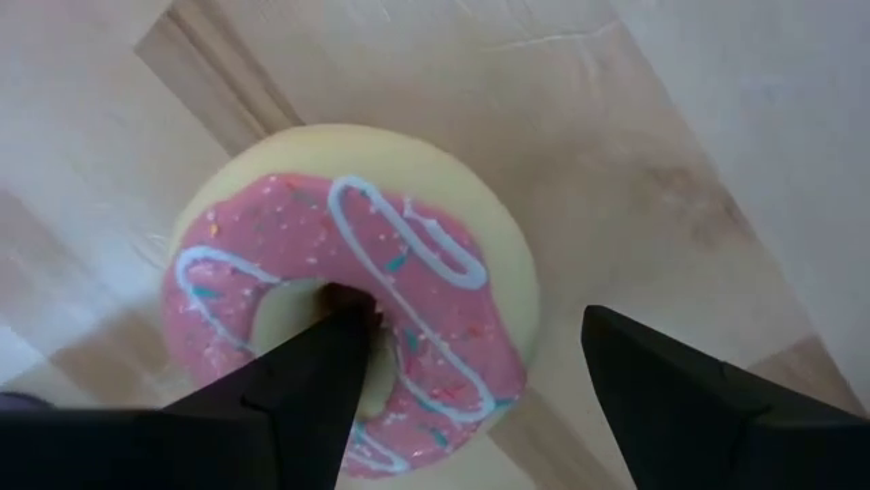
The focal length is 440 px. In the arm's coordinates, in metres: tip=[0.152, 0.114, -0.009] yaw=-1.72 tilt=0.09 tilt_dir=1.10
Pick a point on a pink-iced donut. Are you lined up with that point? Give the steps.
Pink-iced donut: pixel (422, 297)
Where the gripper would land: (477, 322)
Error right in the image ≈ -0.012 m
Error up in the image ≈ 0.017 m
Image right, in the arm's axes = (cos(yaw), sin(yaw)) = (cos(-1.72), sin(-1.72)) = (-0.149, -0.989)
Image up, in the arm's axes = (-sin(yaw), cos(yaw)) = (0.989, -0.149)
Move = error right * image right + error up * image up = -0.012 * (-0.149, -0.989) + 0.017 * (0.989, -0.149) = (0.019, 0.009) m
Goal = tip + move = (0.152, 0.114) + (0.019, 0.009) = (0.171, 0.123) m
Distance to move = sqrt(0.019^2 + 0.009^2) = 0.021 m
Lined up (within 0.02 m)? 0.021 >= 0.02, so no
